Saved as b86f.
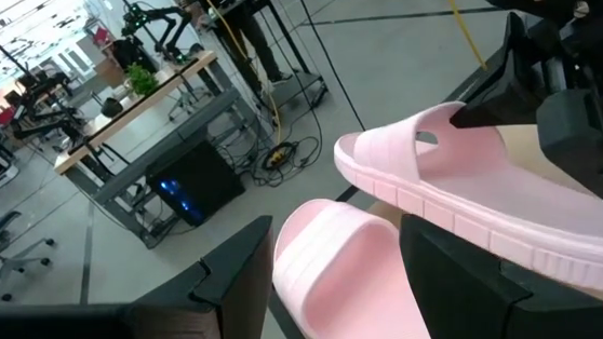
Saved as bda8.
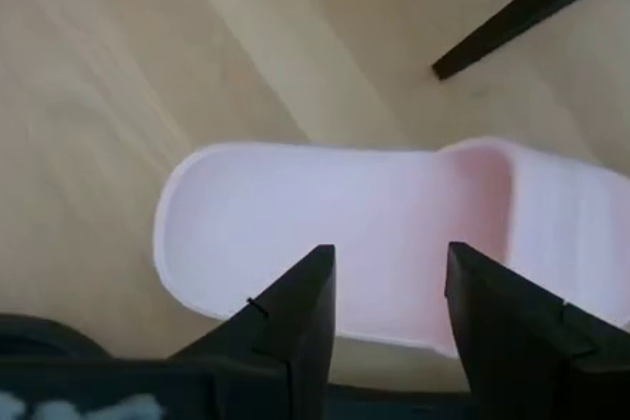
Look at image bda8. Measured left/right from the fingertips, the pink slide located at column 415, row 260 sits 2.5 centimetres right.
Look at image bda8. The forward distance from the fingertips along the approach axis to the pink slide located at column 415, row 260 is 11.0 centimetres.
